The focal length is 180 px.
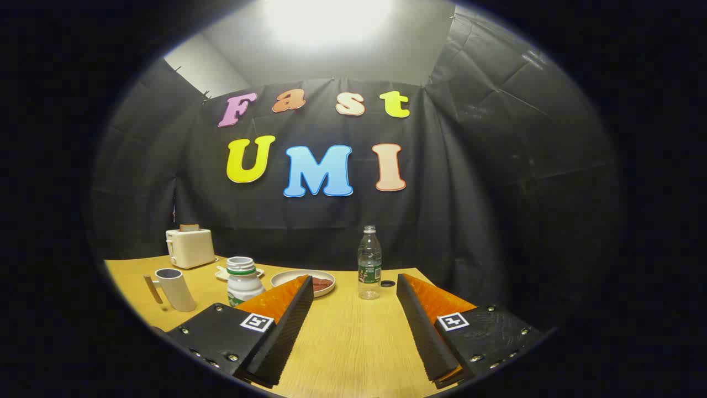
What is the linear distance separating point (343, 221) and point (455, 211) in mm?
595

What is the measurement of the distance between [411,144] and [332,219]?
26.68 inches

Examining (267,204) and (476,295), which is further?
(267,204)

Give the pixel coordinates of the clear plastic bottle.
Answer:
(369, 263)

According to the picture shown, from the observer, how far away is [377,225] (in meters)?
0.947

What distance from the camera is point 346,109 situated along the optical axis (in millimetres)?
1008

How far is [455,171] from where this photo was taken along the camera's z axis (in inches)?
34.51

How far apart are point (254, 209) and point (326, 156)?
1.770ft

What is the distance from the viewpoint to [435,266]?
868 mm

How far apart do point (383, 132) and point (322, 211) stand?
0.638 meters

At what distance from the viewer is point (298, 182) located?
3.069 ft

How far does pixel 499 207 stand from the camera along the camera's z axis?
62.9cm

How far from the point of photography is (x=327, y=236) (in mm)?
928

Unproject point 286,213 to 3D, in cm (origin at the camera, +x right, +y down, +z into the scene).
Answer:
(-38.3, 4.7, 92.5)

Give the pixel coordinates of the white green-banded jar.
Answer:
[242,281]

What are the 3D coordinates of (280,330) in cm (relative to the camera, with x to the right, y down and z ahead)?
(-3.9, 7.1, 6.3)

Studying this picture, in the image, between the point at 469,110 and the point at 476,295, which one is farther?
the point at 469,110

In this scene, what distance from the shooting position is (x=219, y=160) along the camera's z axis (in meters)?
0.980

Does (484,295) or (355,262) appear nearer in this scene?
(484,295)
